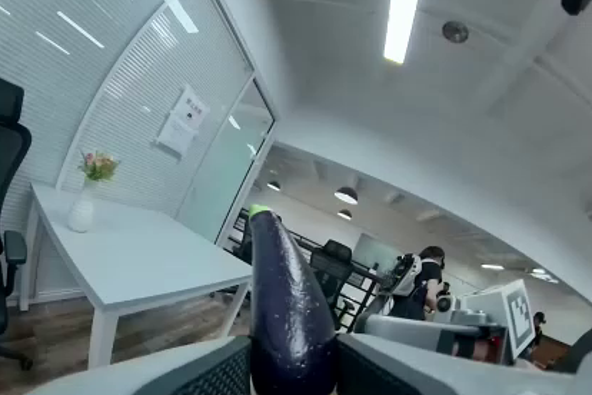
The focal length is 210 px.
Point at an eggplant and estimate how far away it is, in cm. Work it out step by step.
Pixel: (283, 312)
Endpoints: (251, 314), (330, 313)
Span in the image = √((330 − 251)² + (314 − 313)²) = 79 px
Real span ≈ 3.9 cm
Distance from the camera = focal length × real span / span in the image = 210 × 3.9 / 79 = 10.4 cm
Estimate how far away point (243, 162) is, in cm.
267.9
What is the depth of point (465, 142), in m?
2.618
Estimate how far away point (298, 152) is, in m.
3.004
